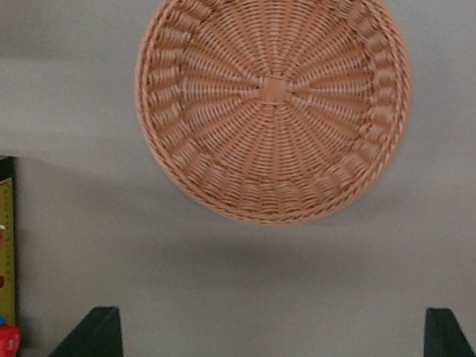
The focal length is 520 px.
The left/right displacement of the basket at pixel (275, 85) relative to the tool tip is 1.2 inches left.
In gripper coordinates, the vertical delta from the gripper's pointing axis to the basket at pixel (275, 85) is 2.1 inches up.
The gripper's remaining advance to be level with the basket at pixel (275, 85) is 17.2 inches.
